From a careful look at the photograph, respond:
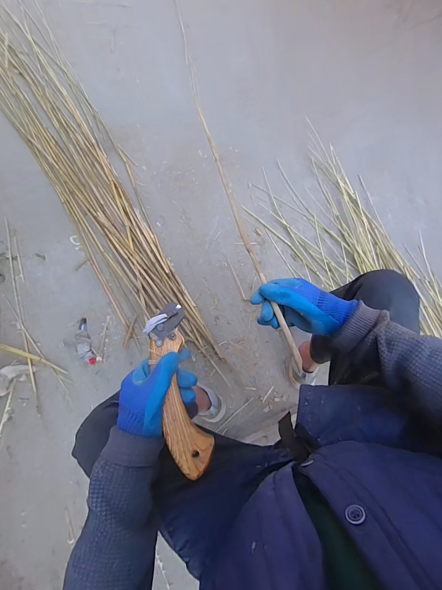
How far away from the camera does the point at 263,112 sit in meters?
1.417

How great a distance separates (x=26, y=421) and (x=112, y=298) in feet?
1.491

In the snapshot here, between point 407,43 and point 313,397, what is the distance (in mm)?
1828

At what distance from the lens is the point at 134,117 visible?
125.3 cm

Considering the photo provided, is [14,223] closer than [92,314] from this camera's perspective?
No

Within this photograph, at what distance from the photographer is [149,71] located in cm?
137.3

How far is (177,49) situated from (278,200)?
1.014 metres

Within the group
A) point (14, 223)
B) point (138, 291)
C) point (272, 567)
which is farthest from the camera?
point (14, 223)

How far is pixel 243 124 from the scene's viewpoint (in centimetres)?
138.8

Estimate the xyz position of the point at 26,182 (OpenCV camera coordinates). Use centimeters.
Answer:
(-81.1, -47.2, 114.8)

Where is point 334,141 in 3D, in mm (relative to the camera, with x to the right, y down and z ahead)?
(543, -733, 1313)

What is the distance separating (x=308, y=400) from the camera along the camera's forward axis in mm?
461

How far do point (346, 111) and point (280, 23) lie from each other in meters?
0.664

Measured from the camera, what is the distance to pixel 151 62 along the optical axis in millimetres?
1398

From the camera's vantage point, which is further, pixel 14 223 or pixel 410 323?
pixel 14 223

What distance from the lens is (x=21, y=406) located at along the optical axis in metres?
0.859

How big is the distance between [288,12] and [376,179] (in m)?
1.134

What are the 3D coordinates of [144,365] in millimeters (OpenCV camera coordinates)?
(-108, 98, 384)

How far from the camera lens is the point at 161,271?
0.973m

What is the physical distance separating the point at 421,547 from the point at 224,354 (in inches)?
29.15

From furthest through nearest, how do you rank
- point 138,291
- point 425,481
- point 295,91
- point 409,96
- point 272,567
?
point 295,91, point 409,96, point 138,291, point 425,481, point 272,567

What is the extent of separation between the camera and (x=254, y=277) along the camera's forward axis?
3.300ft

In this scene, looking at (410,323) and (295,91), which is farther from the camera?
(295,91)
